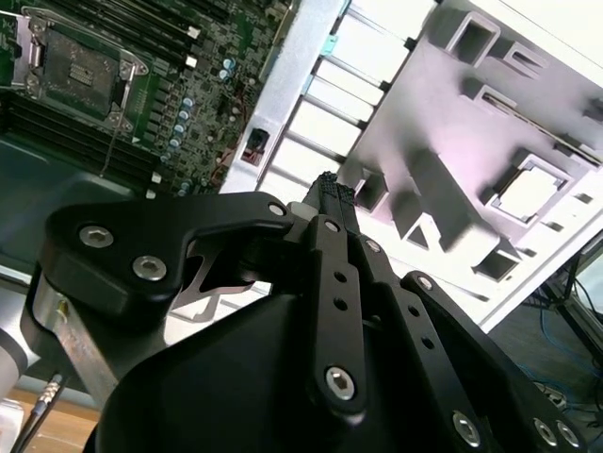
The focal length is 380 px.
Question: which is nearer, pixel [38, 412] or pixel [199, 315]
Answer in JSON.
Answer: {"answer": "pixel [199, 315]"}

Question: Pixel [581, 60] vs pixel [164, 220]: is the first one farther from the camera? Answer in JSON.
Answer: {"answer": true}

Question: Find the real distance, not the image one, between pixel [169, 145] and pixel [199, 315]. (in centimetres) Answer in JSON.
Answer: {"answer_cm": 16.9}

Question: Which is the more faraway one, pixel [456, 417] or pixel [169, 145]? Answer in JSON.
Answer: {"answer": "pixel [169, 145]"}

